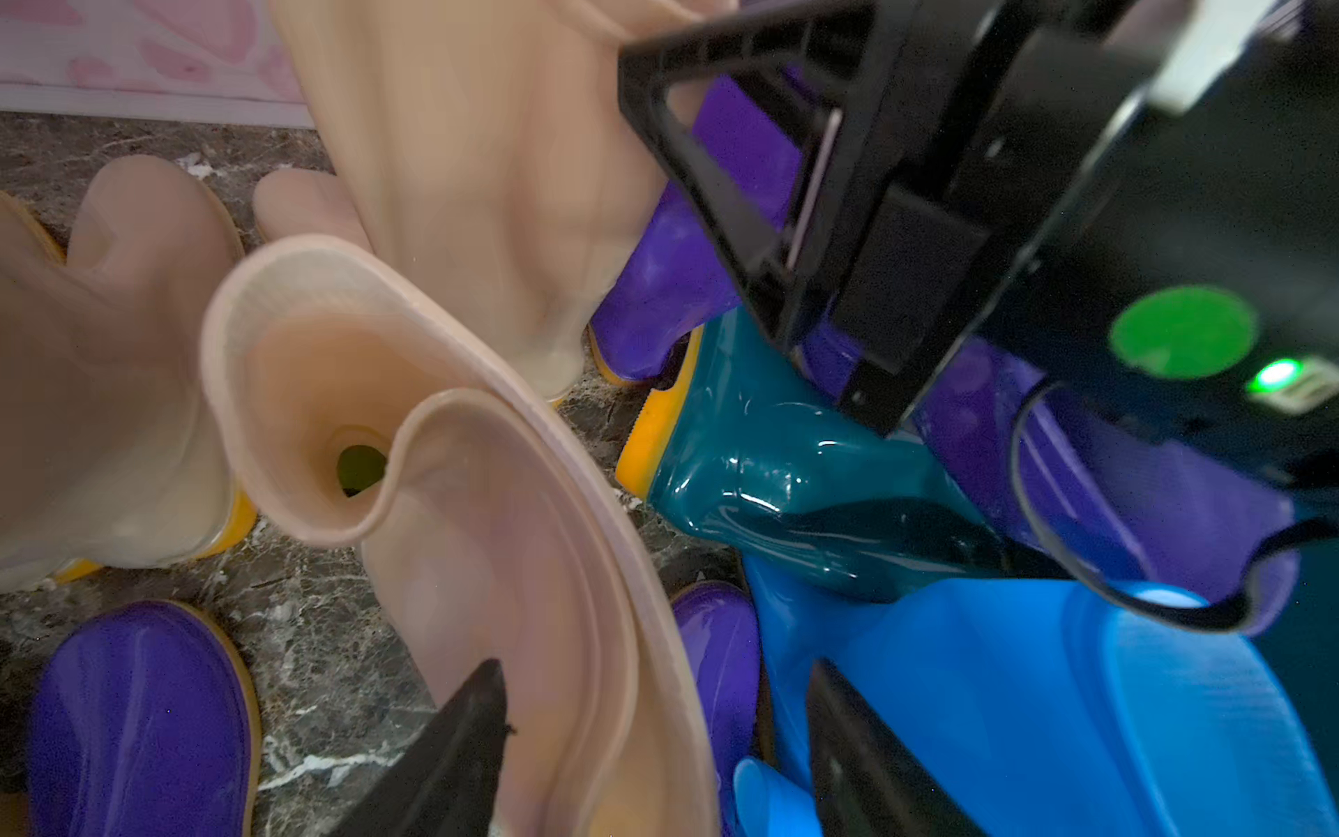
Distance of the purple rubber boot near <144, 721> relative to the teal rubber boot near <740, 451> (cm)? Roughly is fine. 34
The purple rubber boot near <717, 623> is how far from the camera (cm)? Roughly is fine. 32
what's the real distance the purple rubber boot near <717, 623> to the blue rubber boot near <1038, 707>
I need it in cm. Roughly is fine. 18
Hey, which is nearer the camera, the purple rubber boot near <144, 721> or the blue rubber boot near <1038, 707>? blue rubber boot
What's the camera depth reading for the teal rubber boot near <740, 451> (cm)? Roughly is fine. 32
